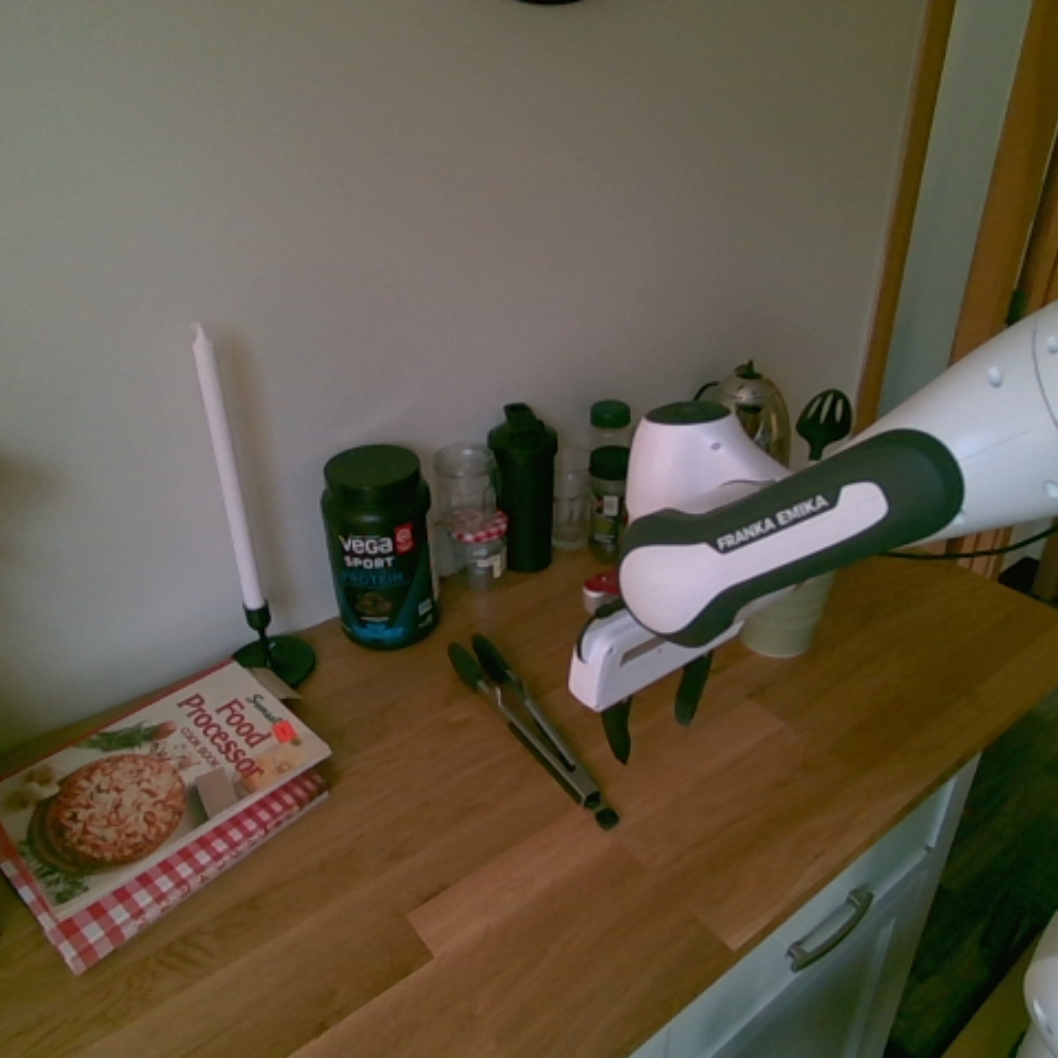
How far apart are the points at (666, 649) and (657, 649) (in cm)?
1.2
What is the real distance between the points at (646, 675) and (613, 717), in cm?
5.7
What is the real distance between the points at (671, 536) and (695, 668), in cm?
29.7
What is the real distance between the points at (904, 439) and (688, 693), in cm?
45.0
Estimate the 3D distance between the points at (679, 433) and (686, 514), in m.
0.089
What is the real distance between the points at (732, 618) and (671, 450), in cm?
15.2
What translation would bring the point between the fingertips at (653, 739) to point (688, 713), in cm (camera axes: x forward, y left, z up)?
0.7, -3.6, 2.5
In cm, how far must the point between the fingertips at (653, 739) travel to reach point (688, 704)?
5.0
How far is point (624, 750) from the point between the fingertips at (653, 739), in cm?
5.5
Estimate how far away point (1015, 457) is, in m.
0.459
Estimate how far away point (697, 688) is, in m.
0.868
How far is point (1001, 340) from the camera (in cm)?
47.7
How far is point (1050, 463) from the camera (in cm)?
45.2
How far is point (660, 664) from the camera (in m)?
0.797
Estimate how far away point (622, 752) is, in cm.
83.7
